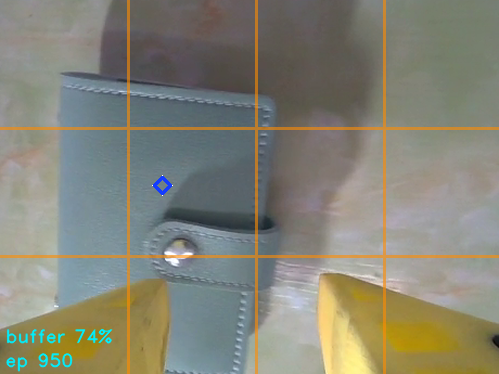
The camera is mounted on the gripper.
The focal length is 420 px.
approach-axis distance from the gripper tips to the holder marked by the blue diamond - 5 centimeters
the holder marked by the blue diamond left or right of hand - Left
